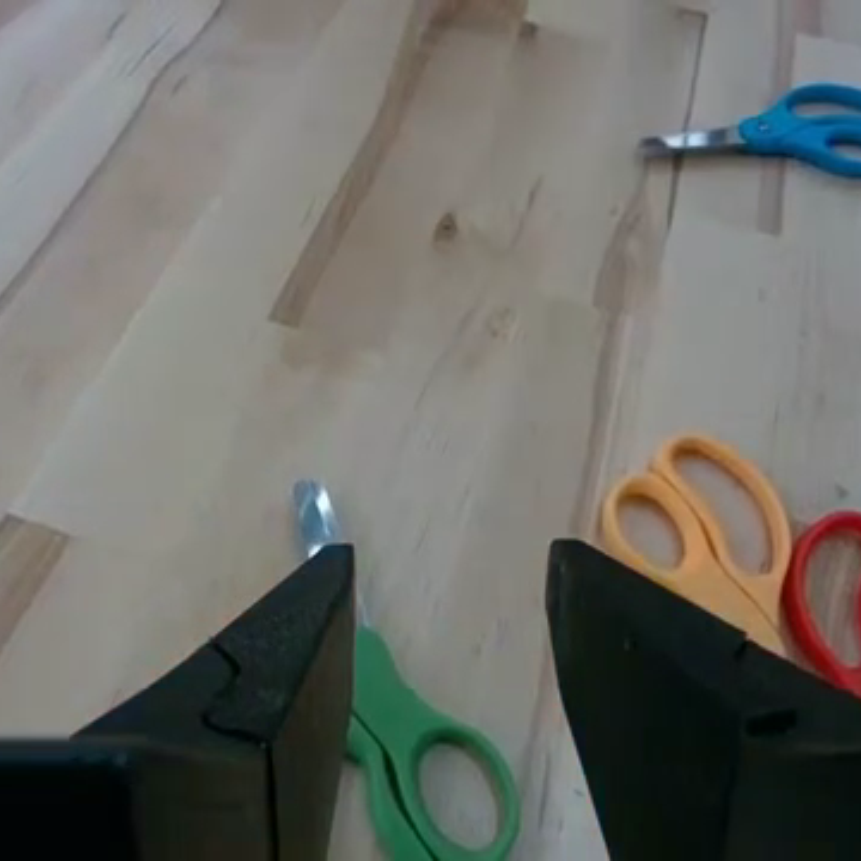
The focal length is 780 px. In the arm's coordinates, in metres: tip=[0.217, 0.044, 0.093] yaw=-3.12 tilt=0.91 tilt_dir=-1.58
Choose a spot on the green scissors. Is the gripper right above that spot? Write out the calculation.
Green scissors: pixel (400, 728)
Going straight down, the gripper lands at: (408, 731)
Offset right in the image ~ -0.002 m
Offset up in the image ~ 0.001 m
Image right, in the arm's axes = (cos(yaw), sin(yaw)) = (cos(-3.12), sin(-3.12)) = (-1.000, -0.022)
Image up, in the arm's axes = (-sin(yaw), cos(yaw)) = (0.022, -1.000)
Move = offset right * image right + offset up * image up = -0.002 * (-1.000, -0.022) + 0.001 * (0.022, -1.000) = (0.002, -0.001) m
Target = tip + move = (0.217, 0.044) + (0.002, -0.001) = (0.219, 0.043) m
Length of the move = sqrt(0.002**2 + (-0.001)**2) = 0.002 m
Lined up (within 0.02 m)? 0.002 < 0.02, so yes
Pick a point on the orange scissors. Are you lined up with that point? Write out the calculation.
Orange scissors: pixel (735, 589)
Going straight down, the gripper lands at: (408, 731)
Offset right in the image ~ 0.096 m
Offset up in the image ~ 0.039 m
Image right, in the arm's axes = (cos(yaw), sin(yaw)) = (cos(-3.12), sin(-3.12)) = (-1.000, -0.022)
Image up, in the arm's axes = (-sin(yaw), cos(yaw)) = (0.022, -1.000)
Move = offset right * image right + offset up * image up = 0.096 * (-1.000, -0.022) + 0.039 * (0.022, -1.000) = (-0.095, -0.041) m
Target = tip + move = (0.217, 0.044) + (-0.095, -0.041) = (0.122, 0.003) m
Length of the move = sqrt((-0.095)**2 + (-0.041)**2) = 0.103 m
Lined up (within 0.02 m)? 0.103 >= 0.02, so no
